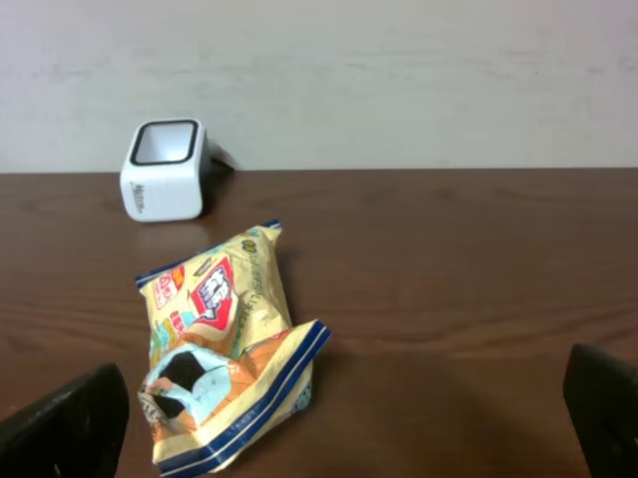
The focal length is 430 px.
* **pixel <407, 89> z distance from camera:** 0.53 metres
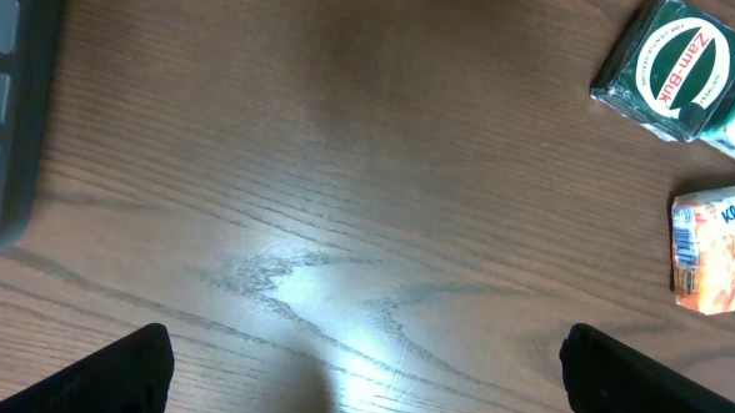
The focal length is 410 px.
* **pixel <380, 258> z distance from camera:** 0.27 metres
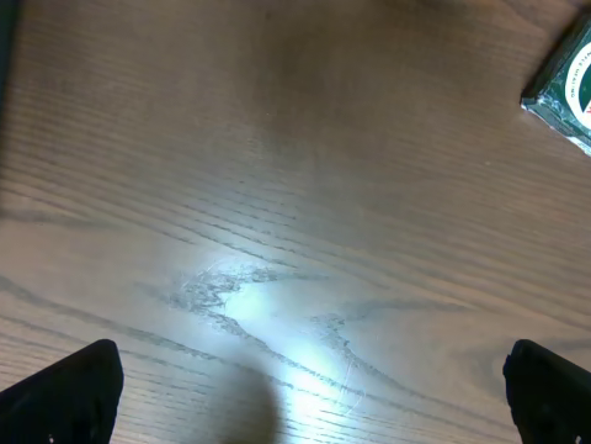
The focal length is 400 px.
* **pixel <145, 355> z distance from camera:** 0.27 metres
